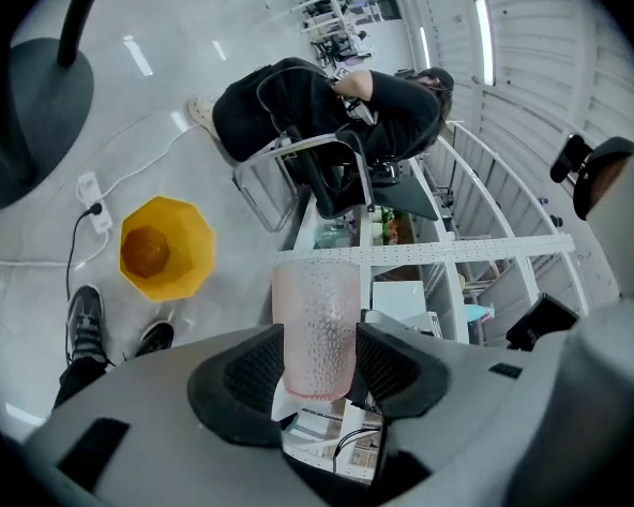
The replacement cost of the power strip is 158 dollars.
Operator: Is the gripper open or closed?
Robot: The gripper is partly open, with its two fingers on either side of a cup.
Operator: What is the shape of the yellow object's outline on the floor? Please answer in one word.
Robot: Octagonal
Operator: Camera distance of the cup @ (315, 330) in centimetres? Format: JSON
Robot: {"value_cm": 9.6}
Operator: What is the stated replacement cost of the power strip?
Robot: The stated replacement cost of the power strip is 158 dollars.
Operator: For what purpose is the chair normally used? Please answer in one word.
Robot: Sitting
